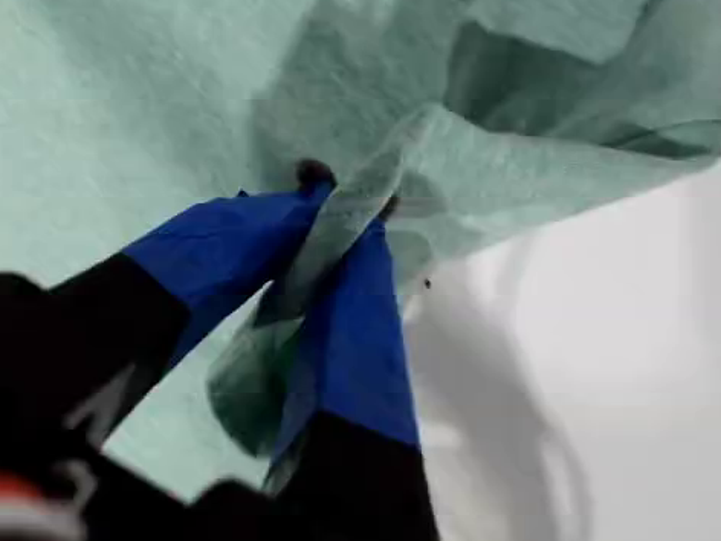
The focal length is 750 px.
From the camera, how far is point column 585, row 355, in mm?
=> Roughly 231 mm
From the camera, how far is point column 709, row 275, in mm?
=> Roughly 210 mm
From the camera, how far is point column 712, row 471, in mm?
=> Roughly 232 mm
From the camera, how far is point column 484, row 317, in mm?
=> Roughly 237 mm
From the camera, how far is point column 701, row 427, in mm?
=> Roughly 227 mm
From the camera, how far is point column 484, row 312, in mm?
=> Roughly 237 mm
